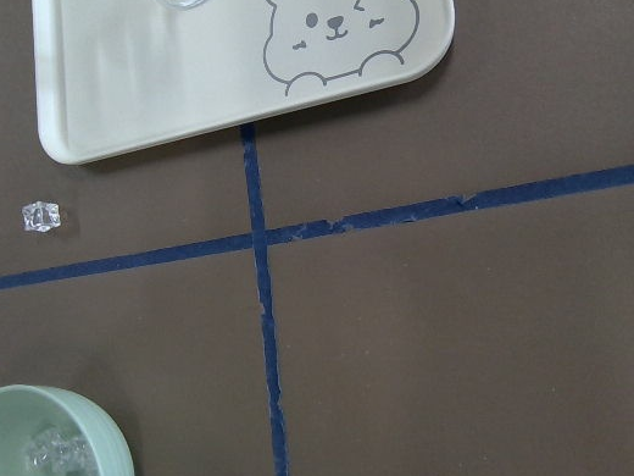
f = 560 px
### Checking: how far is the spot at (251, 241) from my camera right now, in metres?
In this image, the depth of the spot at (251, 241) is roughly 0.369 m.

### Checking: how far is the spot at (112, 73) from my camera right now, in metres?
In this image, the depth of the spot at (112, 73) is roughly 0.422 m.

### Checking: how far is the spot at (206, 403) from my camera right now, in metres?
In this image, the depth of the spot at (206, 403) is roughly 0.373 m.

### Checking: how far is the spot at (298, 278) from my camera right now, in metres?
In this image, the depth of the spot at (298, 278) is roughly 0.354 m.

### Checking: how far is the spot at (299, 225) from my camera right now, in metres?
In this image, the depth of the spot at (299, 225) is roughly 0.356 m.

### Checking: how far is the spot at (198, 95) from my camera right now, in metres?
In this image, the depth of the spot at (198, 95) is roughly 0.390 m.

